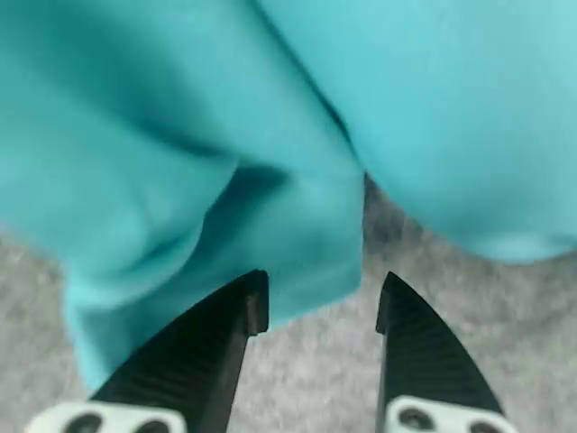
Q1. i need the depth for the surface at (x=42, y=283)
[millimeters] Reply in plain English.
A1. Looking through the camera, the surface at (x=42, y=283) is about 159 millimeters away.

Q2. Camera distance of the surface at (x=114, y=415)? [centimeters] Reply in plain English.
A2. From the viewpoint of this photo, the surface at (x=114, y=415) is 7.2 centimeters away.

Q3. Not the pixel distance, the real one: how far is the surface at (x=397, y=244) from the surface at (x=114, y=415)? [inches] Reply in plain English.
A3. The segment joining the surface at (x=397, y=244) and the surface at (x=114, y=415) has a length of 4.3 inches.

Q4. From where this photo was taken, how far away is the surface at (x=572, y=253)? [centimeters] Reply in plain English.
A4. Looking through the camera, the surface at (x=572, y=253) is about 15.2 centimeters away.

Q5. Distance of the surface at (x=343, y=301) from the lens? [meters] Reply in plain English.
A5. Measured from the camera, the surface at (x=343, y=301) is 0.162 meters away.

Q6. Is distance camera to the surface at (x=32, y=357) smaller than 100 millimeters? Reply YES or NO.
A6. NO

